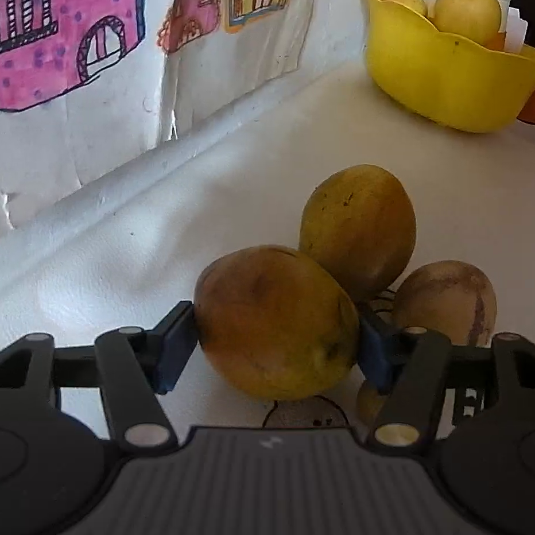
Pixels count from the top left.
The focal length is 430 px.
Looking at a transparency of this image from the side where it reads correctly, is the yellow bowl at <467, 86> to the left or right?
right

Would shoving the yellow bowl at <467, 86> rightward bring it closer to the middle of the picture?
no

